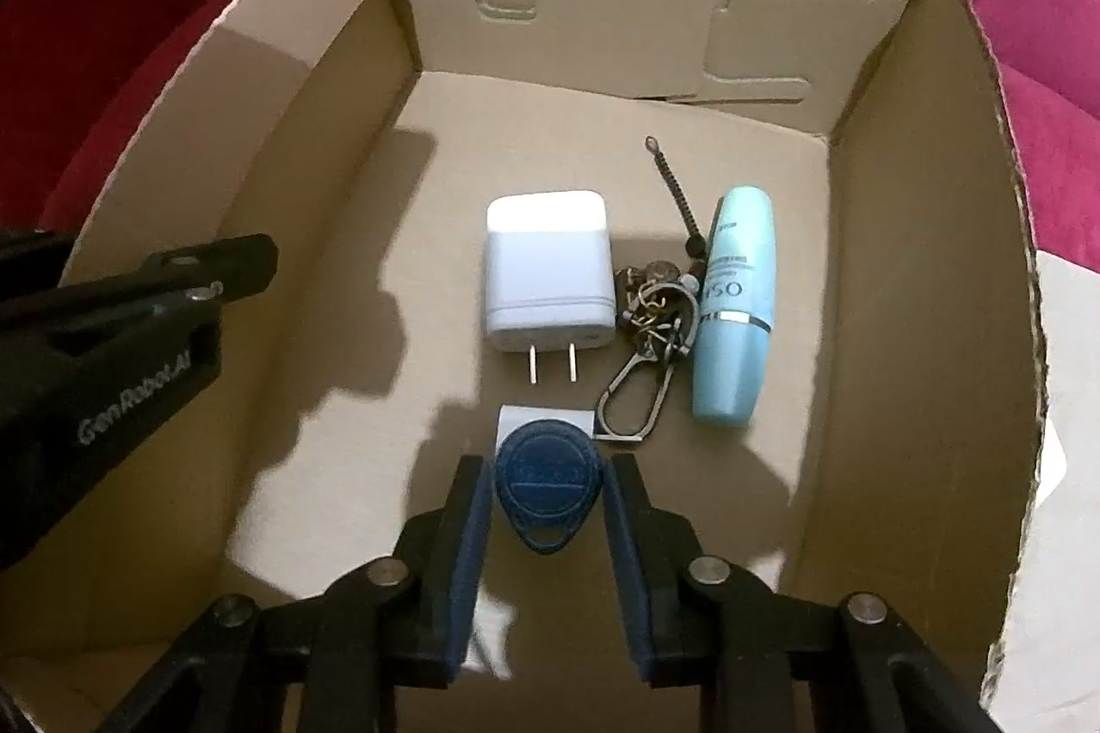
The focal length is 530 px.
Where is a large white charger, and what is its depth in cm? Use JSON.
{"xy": [550, 272], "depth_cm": 17.3}
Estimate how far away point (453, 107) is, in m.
0.235
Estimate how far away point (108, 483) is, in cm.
11.0
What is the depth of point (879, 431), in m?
0.133
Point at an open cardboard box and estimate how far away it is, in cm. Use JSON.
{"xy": [937, 272], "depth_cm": 11.3}
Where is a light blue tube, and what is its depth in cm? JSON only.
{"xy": [735, 315], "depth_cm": 16.6}
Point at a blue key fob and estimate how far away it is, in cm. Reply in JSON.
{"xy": [546, 483], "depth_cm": 12.5}
